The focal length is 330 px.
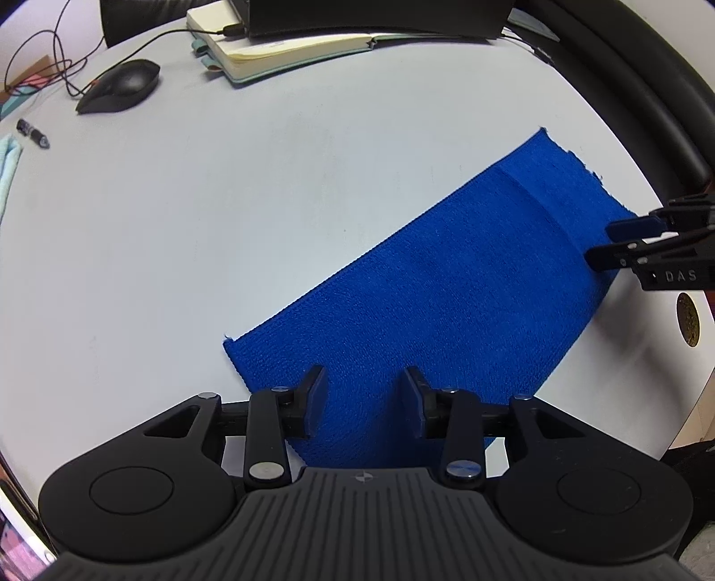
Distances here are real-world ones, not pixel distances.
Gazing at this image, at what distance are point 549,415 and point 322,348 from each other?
0.12 m

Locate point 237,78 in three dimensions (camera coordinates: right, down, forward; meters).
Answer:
(-0.112, -0.187, 0.231)

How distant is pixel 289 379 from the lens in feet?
0.55

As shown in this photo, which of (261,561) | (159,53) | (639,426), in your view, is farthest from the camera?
(159,53)

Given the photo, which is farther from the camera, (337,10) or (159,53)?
(159,53)

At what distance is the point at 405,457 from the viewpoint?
6.08 inches

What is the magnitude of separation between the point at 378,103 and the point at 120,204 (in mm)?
222

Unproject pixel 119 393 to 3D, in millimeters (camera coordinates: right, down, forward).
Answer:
(-145, 59, 152)

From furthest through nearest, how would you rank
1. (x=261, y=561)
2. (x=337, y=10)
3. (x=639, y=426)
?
(x=337, y=10), (x=639, y=426), (x=261, y=561)

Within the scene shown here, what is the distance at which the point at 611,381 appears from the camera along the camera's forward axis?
0.19 m

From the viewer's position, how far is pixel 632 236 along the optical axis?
0.21 metres

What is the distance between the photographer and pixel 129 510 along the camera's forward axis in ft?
0.13

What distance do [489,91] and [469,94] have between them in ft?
0.10

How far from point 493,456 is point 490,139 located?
0.808ft

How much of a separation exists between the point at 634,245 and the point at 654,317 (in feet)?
0.36

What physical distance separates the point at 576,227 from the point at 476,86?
177 millimetres

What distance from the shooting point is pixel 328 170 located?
0.22 metres

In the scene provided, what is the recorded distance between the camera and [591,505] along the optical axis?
43 millimetres

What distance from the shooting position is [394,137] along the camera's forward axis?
0.781ft

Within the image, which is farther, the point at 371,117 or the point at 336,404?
the point at 371,117

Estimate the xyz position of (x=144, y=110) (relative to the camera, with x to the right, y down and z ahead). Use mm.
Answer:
(-204, -170, 223)

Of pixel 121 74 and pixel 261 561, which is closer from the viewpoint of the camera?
pixel 261 561

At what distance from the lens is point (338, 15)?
0.23m
